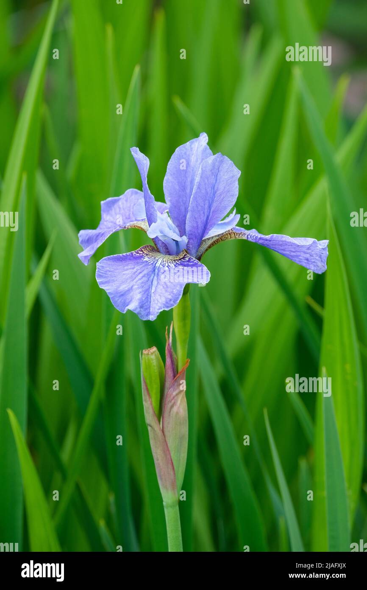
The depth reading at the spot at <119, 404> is 34.2 cm.
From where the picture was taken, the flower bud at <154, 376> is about 26.0 cm away.
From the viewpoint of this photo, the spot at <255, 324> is 40.6 cm away.
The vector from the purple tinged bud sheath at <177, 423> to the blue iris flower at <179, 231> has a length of 6.0 cm.
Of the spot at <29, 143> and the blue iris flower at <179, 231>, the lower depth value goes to the blue iris flower at <179, 231>.
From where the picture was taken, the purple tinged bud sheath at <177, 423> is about 26.3 cm away.
